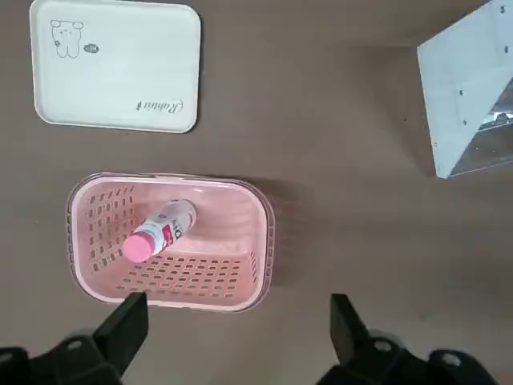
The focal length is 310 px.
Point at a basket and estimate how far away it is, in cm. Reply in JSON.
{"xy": [172, 301], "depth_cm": 47.1}
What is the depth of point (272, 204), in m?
0.606
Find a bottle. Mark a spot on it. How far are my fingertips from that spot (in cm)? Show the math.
Where the fingertips would meet: pixel (241, 297), depth ~ 15.6 cm
Bottle: pixel (161, 232), depth ~ 45.0 cm
Forward = object depth - fingertip depth = 45.0 - 15.6 = 29.4 cm
Right of the fingertips ~ -13.1 cm
Down from the fingertips ~ 0.0 cm
Total distance = sqrt(forward**2 + right**2 + down**2) = sqrt(29.4**2 + (-13.1)**2 + 0.0**2) = 32.2 cm
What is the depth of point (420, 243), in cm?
60.9
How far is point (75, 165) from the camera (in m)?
0.608
